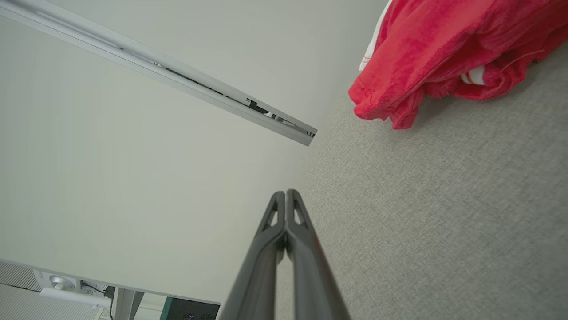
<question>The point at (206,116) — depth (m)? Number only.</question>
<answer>0.698</answer>
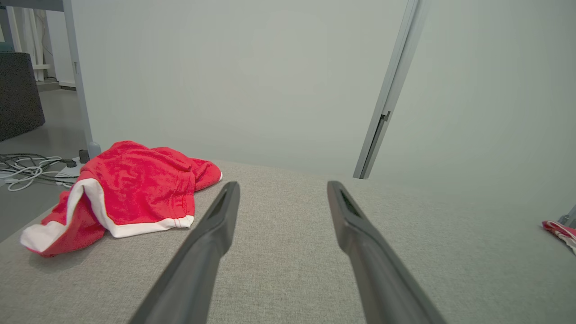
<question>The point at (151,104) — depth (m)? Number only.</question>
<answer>0.737</answer>
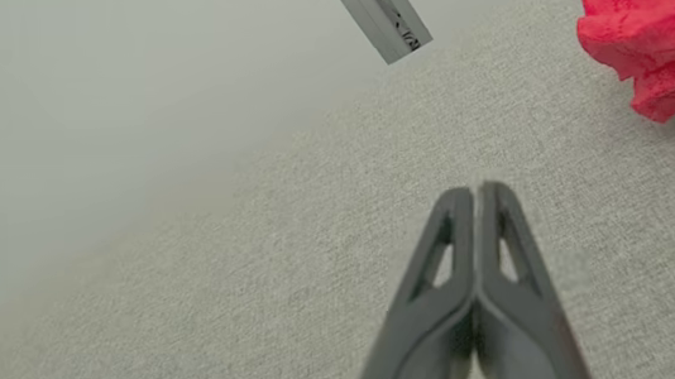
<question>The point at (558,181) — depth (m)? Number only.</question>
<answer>0.249</answer>
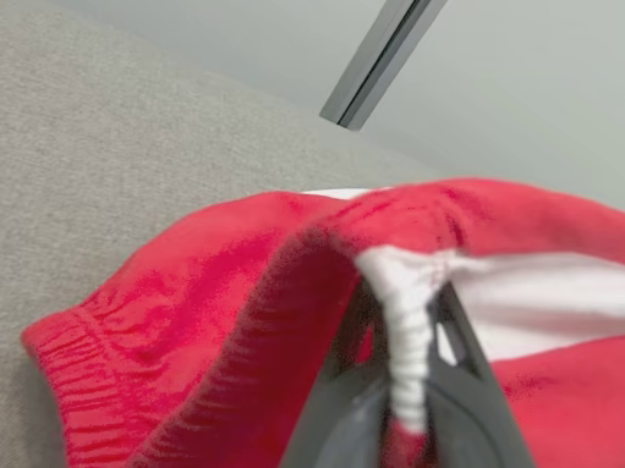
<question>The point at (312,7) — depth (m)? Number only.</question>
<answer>0.728</answer>
